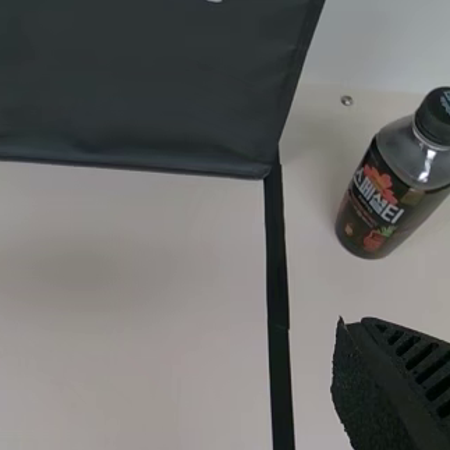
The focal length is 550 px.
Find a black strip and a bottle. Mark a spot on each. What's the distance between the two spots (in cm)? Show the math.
Black strip: at (273, 190), depth ≈ 53.3 cm
Bottle: at (415, 160), depth ≈ 39.5 cm
Difference across the image ≈ 8.2 cm
Depth difference = 53.3 − 39.5 = 13.8 cm
Distance = √(difference across the image² + depth difference²) = √(8.2² + 13.8²) = 16.1 cm
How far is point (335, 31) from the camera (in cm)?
53.5
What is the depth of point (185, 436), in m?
0.427
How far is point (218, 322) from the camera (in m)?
0.470
